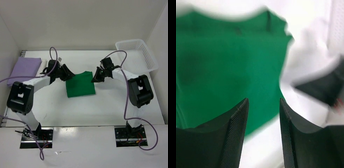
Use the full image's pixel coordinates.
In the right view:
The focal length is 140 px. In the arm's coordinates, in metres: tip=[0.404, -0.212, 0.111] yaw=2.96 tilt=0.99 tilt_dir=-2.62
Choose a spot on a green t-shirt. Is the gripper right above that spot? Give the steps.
Green t-shirt: at (219, 63)
Where the gripper would land: (218, 84)
Gap right in the image ≈ 0.004 m
Gap up in the image ≈ 0.031 m
Image right, in the arm's axes = (cos(yaw), sin(yaw)) = (cos(2.96), sin(2.96)) = (-0.984, 0.181)
Image up, in the arm's axes = (-sin(yaw), cos(yaw)) = (-0.181, -0.984)
Move = gap right · image right + gap up · image up = 0.004 · (-0.984, 0.181) + 0.031 · (-0.181, -0.984) = (-0.010, -0.030) m
New position = tip + move = (0.404, -0.212) + (-0.010, -0.030) = (0.394, -0.242) m
Distance to move = √((-0.010)² + (-0.030)²) = 0.032 m
Lined up (within 0.02 m)? 0.032 ≥ 0.02, so no
